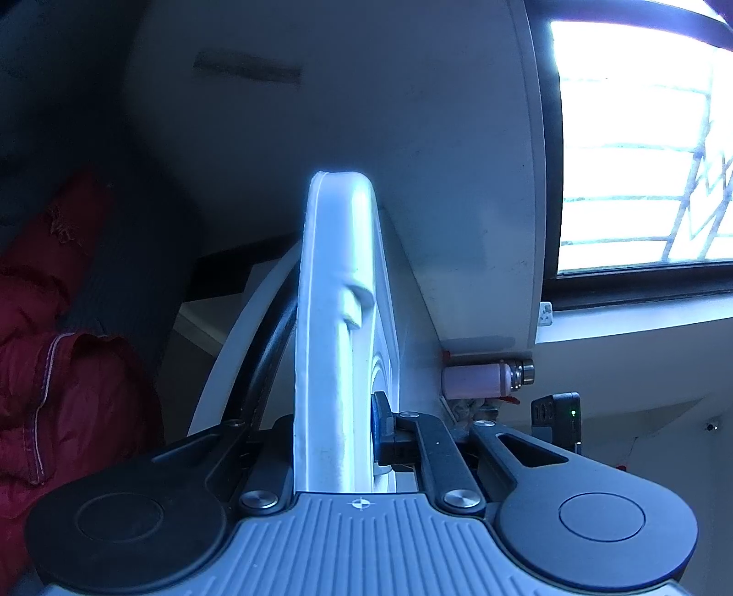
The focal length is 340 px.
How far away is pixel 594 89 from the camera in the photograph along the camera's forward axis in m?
0.456

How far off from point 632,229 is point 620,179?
0.167 m

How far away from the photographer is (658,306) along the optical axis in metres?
0.750

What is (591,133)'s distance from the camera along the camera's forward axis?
54.7 cm

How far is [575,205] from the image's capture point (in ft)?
2.387

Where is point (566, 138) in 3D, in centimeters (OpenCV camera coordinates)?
(43.7, -38.1, 57.5)

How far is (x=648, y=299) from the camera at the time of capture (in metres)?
0.761

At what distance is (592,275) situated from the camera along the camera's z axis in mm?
774

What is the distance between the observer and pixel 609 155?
579 mm

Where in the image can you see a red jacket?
(50, 367)

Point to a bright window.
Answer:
[641,147]

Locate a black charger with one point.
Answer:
[556,420]

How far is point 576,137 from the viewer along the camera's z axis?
22.26 inches

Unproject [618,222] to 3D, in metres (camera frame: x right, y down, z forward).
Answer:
(0.689, -0.253, 0.721)

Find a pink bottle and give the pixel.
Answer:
(485, 378)

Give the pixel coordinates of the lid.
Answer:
(336, 330)
